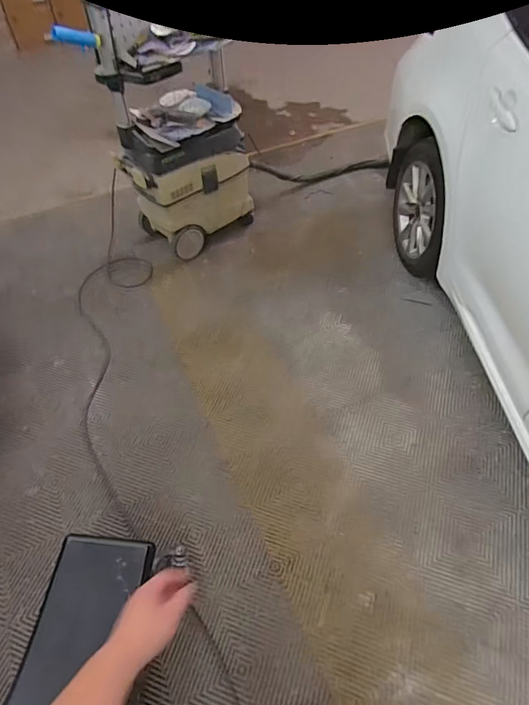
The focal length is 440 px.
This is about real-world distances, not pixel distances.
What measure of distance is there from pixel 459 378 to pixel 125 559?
143.1 centimetres

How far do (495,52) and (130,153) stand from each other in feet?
4.346

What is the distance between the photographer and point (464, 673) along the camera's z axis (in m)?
1.225

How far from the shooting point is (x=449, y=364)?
1.886 m

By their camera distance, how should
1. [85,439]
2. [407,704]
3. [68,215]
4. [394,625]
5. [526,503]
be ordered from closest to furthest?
[407,704] < [394,625] < [526,503] < [85,439] < [68,215]

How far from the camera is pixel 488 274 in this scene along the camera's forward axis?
1.496 metres

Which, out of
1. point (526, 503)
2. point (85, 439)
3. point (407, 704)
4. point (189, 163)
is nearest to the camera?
point (407, 704)

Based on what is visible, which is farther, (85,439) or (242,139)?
(242,139)

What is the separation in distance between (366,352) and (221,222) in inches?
38.47

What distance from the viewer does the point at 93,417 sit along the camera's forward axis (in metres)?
1.773

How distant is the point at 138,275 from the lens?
217.3 centimetres

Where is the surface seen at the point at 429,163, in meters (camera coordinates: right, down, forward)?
(0.661, -0.758, 1.764)

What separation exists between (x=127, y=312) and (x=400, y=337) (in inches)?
49.87

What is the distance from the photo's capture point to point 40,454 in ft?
5.411

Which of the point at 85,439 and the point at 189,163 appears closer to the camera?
the point at 85,439

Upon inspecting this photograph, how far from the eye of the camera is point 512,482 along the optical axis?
5.078 feet

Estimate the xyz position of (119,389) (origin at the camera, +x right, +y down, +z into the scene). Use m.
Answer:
(-0.606, 0.154, 1.839)

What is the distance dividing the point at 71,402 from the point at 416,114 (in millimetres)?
1817

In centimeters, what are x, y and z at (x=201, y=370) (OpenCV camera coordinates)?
(-27.3, 7.7, 189.5)

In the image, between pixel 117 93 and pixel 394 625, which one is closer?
pixel 394 625

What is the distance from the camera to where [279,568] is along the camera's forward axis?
1.414 metres

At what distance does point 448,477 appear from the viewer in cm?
157.3

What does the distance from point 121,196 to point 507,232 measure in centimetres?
163.1
